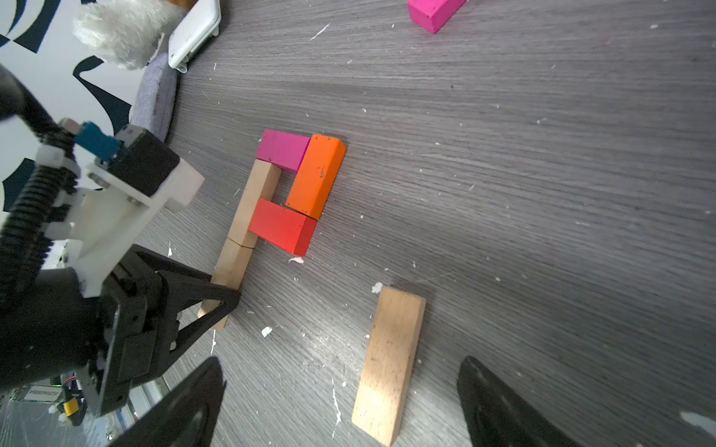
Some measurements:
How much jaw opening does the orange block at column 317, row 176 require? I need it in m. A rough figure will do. Approximately 0.03 metres
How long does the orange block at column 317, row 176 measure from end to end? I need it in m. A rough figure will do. Approximately 0.06 metres
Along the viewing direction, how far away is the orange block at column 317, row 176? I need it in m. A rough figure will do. Approximately 0.19 metres
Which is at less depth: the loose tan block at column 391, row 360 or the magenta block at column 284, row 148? The loose tan block
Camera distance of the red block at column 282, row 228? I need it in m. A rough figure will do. Approximately 0.20 metres
